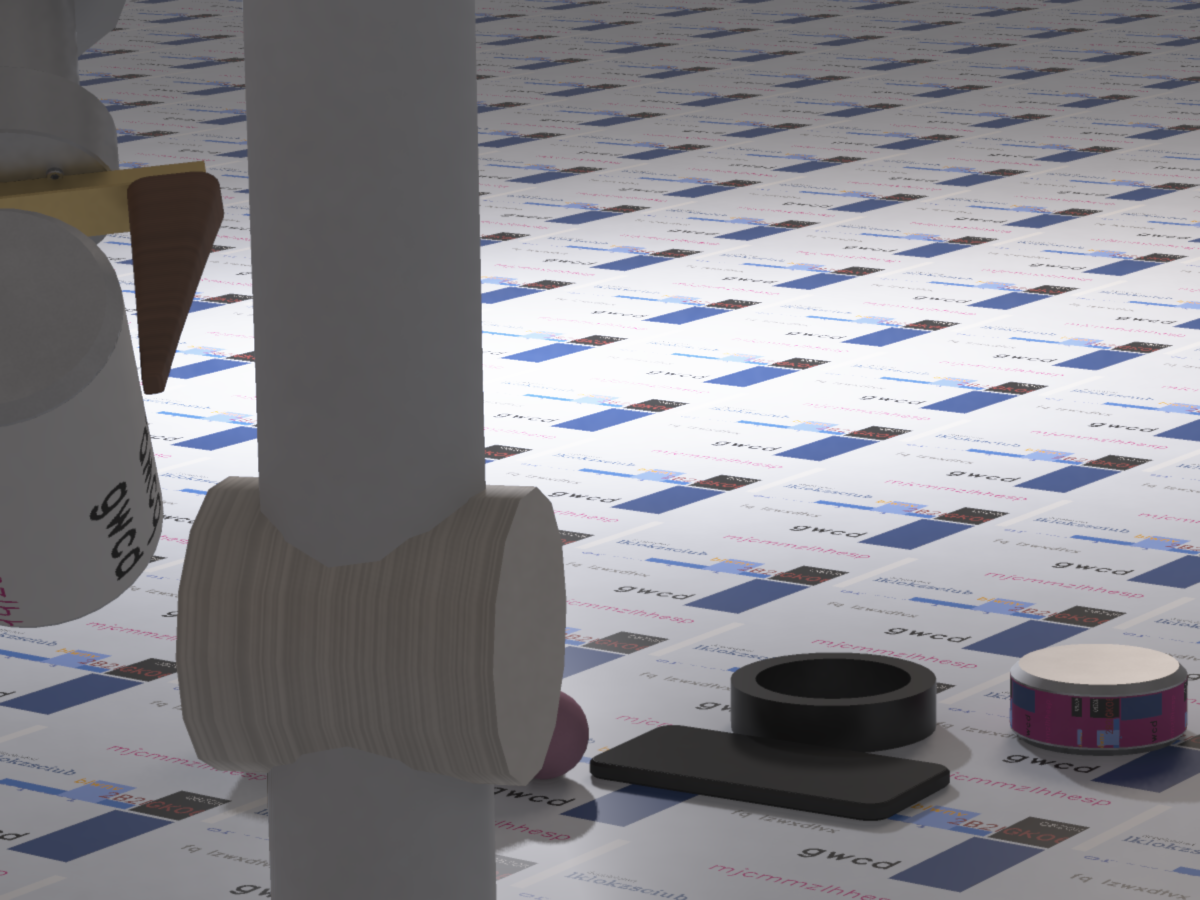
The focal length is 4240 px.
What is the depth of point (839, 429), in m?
2.773
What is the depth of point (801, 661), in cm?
210.3
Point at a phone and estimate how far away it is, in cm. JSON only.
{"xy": [771, 772], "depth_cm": 196.6}
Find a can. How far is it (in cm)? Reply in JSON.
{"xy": [1098, 699], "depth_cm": 200.3}
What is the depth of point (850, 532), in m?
2.481
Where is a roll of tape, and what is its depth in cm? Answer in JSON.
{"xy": [835, 700], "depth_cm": 202.8}
